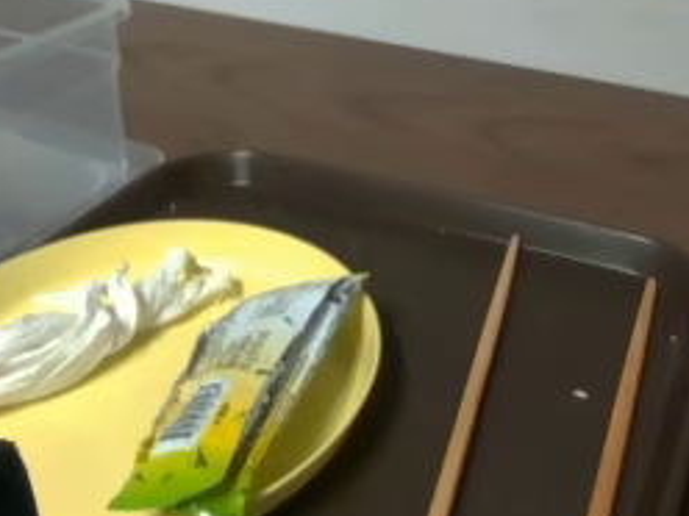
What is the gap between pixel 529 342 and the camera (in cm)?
37.6

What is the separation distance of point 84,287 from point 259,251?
3.06 inches

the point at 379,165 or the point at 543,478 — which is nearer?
the point at 543,478

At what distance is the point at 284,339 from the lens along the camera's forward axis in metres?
0.33

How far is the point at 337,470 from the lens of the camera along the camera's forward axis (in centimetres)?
32.7

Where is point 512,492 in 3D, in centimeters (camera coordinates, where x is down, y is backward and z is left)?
(8.1, -31.3, -5.9)

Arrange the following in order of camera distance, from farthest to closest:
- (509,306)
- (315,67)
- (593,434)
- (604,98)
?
(315,67)
(604,98)
(509,306)
(593,434)

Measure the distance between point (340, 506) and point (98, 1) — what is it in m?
0.29

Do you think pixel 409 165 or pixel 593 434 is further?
pixel 409 165

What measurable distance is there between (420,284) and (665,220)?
14.3 cm

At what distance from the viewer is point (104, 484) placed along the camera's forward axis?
1.075ft

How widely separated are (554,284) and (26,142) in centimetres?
25.2

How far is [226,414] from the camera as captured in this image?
30.4 cm

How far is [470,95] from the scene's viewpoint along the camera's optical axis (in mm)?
597

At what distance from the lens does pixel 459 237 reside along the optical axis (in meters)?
0.45

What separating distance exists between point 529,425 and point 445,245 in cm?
12.5

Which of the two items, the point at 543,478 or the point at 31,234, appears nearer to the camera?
the point at 543,478

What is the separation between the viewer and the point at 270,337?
0.34m

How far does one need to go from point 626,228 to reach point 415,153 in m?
0.14

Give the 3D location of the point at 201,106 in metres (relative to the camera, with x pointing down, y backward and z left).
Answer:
(-0.098, -0.593, 0.090)

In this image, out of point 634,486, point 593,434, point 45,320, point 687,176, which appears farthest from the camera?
point 687,176

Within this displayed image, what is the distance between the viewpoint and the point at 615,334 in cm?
37.8

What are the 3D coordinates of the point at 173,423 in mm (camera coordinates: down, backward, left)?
(54, -310, 54)
